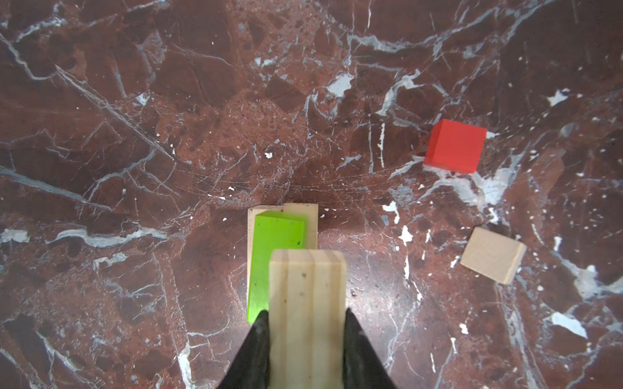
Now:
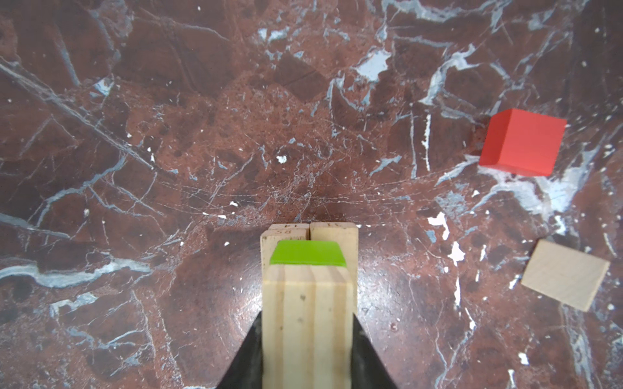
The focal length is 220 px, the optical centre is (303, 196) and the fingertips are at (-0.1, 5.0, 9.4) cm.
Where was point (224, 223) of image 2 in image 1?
[223, 203]
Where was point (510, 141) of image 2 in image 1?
[442, 144]
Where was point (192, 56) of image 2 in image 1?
[206, 77]
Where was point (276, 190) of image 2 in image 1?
[263, 178]
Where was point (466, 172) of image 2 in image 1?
[413, 170]
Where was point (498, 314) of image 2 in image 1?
[441, 289]
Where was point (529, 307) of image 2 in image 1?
[467, 284]
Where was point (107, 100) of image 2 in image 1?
[144, 109]
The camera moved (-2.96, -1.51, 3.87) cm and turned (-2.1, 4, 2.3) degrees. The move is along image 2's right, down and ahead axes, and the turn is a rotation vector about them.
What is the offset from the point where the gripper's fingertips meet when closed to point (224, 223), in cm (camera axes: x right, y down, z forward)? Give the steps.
In image 1: (223, 203)
Lens distortion: small
Corrected for the turn = (223, 203) rotated by (2.1, -4, -2.3) degrees = (205, 199)
Parallax in y = 199 - 223 = -24 px
Pixels from centre = 199 - 196 = 3 px
Depth = (focal length * move down - pixels from centre * move ahead) / parallax = (220 * (-1.51) - 3 * 3.87) / (-24) = (-332.2 - 11.61) / (-24) = -343.81 / (-24) = 14.3 cm
Right of the camera = (x - centre x) * depth / focal length = (224 - 303) * 14.3 / 220 = -5.1 cm
Down from the camera = (y - centre y) * depth / focal length = (223 - 196) * 14.3 / 220 = 1.8 cm
Offset = (right, down, depth) - fingertips = (-5.1, 1.8, 14.3) - (-0.1, 5.0, 9.4) = (-5.0, -3.2, 4.9) cm
Between the fingers? no
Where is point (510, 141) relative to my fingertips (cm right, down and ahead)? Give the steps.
In image 1: (442, 144)
Lens distortion: small
Corrected for the turn = (442, 144) rotated by (2.1, -4, -2.3) degrees = (420, 133)
Parallax in x = 420 - 510 = -90 px
Pixels from centre = 420 - 303 = 117 px
Depth = (focal length * move right - pixels from centre * move ahead) / parallax = (220 * (-2.96) - 117 * 3.87) / (-90) = (-651.2 - 452.79) / (-90) = -1103.99 / (-90) = 12.3 cm
Right of the camera: about 11.6 cm
Down from the camera: about -2.9 cm
Offset = (right, down, depth) - fingertips = (11.6, -2.9, 12.3) - (-0.1, 5.0, 9.4) = (11.7, -7.9, 2.9) cm
Between the fingers? no
